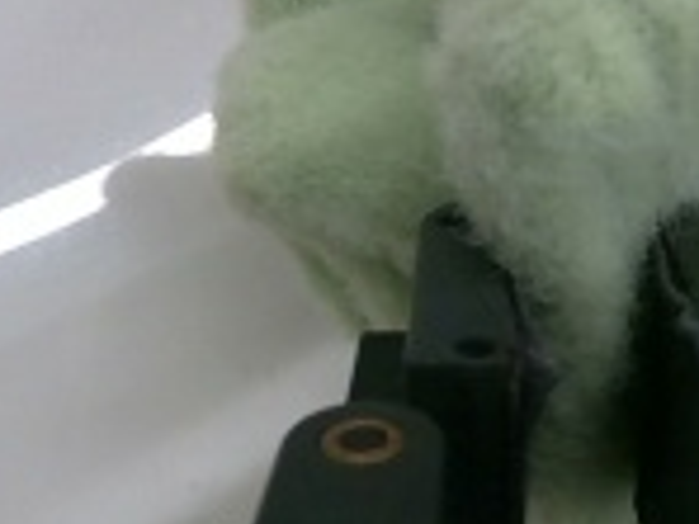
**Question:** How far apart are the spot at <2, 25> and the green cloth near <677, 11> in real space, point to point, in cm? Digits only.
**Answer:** 12.9

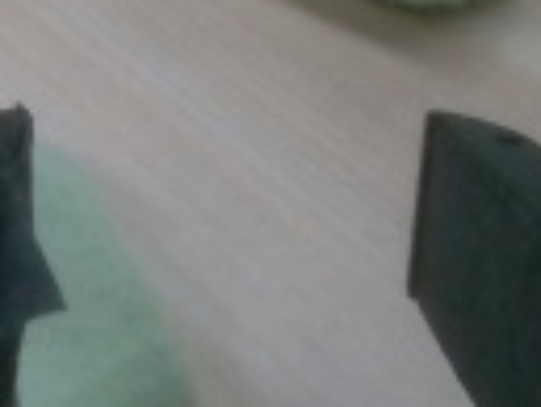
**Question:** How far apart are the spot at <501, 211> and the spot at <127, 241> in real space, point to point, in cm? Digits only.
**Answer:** 9.0

